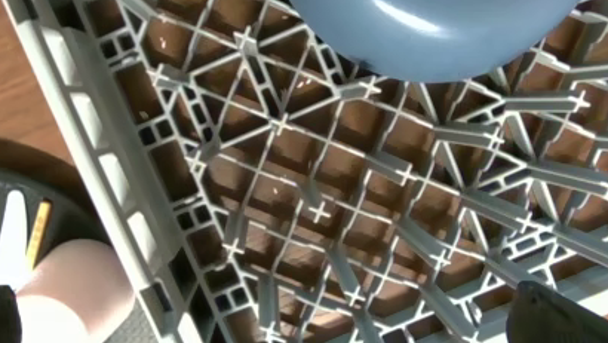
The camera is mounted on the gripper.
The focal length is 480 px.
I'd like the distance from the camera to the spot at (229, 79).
34.3 cm
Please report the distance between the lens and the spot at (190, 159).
34.2 cm
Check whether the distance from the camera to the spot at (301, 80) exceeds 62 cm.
No
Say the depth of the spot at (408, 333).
38.2 cm
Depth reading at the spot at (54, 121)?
34.4 cm
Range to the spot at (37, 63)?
24.3 cm
